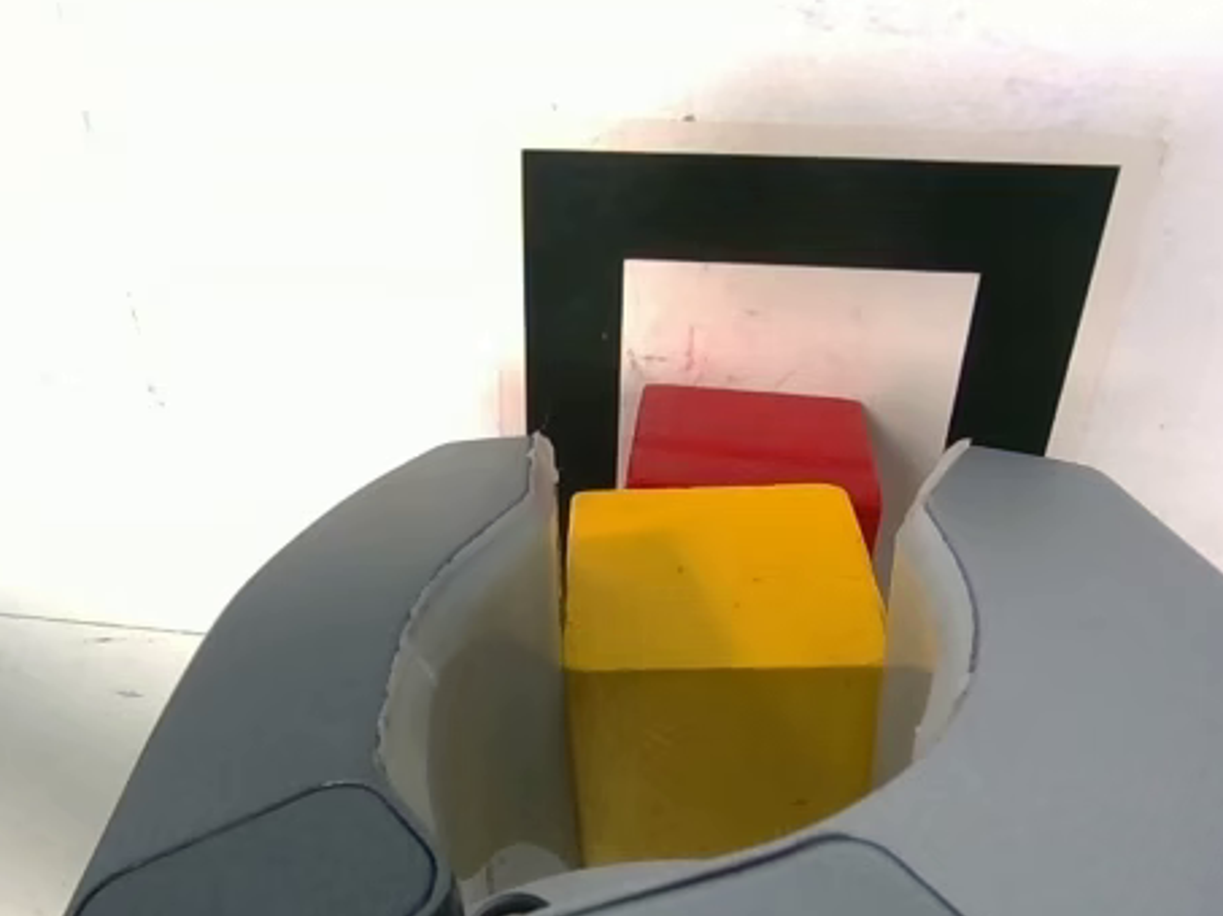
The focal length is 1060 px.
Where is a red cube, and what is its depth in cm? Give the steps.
Location: (754, 430)
Edge pixels: (637, 417), (878, 479)
Size in the image = √((878 − 637)² + (479 − 417)²) = 249 px
True size ≈ 4.3 cm
Depth = focal length × true size / size in the image = 1060 × 4.3 / 249 = 18.3 cm
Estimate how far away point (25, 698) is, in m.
0.267
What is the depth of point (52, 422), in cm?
22.3
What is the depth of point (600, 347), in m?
0.196
